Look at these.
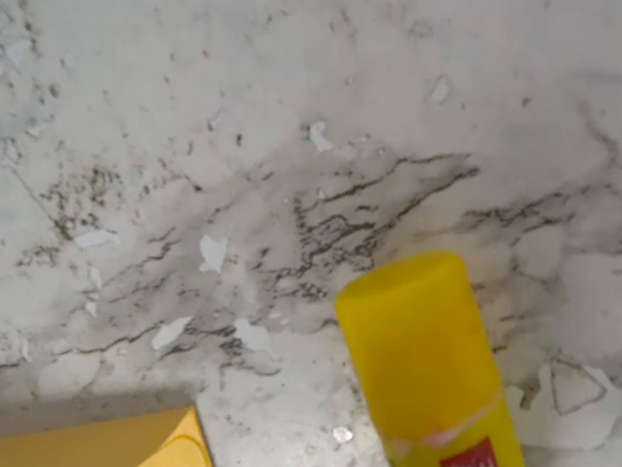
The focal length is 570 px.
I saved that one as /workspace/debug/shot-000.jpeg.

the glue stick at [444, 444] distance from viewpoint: 9.3 centimeters
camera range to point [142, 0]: 12.6 centimeters
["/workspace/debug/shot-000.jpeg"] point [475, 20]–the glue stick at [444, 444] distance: 7.2 centimeters
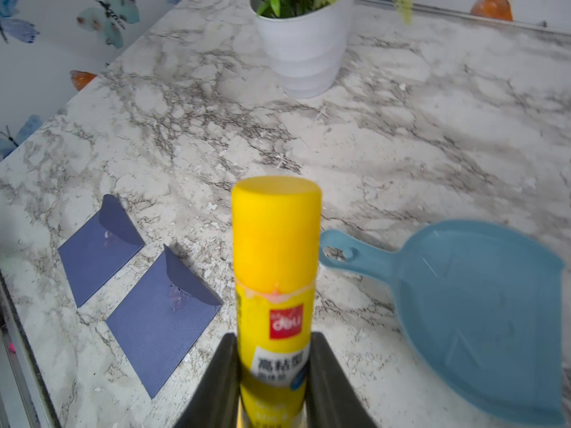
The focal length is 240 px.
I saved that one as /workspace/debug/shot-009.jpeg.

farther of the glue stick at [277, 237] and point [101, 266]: point [101, 266]
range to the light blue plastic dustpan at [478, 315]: 22.6 centimeters
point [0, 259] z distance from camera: 34.3 centimeters
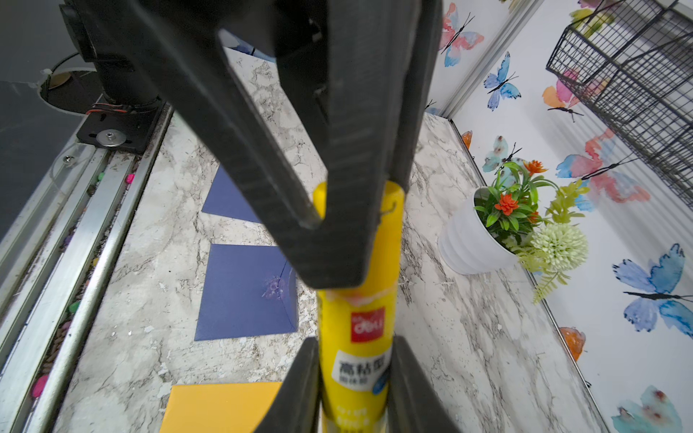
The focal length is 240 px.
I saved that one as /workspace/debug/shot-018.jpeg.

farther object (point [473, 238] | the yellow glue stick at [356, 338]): point [473, 238]
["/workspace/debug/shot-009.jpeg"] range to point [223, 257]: 28.9 centimeters
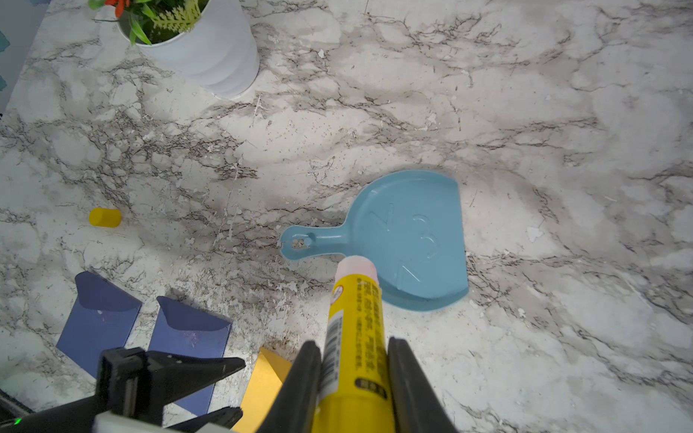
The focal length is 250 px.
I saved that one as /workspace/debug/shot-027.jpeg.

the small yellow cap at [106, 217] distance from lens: 36.3 centimeters
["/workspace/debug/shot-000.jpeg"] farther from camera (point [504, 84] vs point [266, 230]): point [266, 230]
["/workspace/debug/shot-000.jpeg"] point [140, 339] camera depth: 14.3 centimeters
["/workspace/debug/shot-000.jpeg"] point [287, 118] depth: 12.0 centimeters
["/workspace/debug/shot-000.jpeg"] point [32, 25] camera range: 13.5 centimeters
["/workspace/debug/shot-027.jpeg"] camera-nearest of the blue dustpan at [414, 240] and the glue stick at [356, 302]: the glue stick
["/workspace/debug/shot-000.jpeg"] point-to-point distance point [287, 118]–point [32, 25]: 5.9 centimeters
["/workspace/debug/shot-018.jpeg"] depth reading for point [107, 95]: 34.1 centimeters
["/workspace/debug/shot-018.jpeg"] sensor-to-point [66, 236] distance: 26.8 centimeters
